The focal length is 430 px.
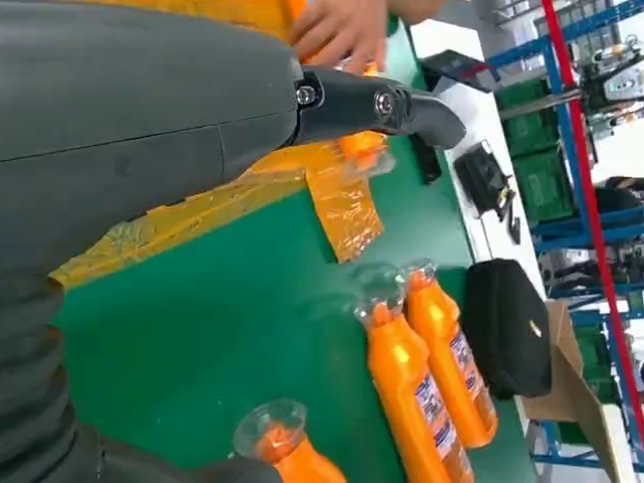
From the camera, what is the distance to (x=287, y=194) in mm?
509

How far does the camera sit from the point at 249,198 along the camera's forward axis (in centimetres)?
45.9

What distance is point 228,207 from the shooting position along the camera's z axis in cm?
43.5

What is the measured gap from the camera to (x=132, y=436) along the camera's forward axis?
31.6cm

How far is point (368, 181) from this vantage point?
2.160ft

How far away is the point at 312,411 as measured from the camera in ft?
1.511

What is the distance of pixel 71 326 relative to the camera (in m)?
0.303

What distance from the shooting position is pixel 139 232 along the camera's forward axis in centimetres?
35.5

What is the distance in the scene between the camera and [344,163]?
583mm
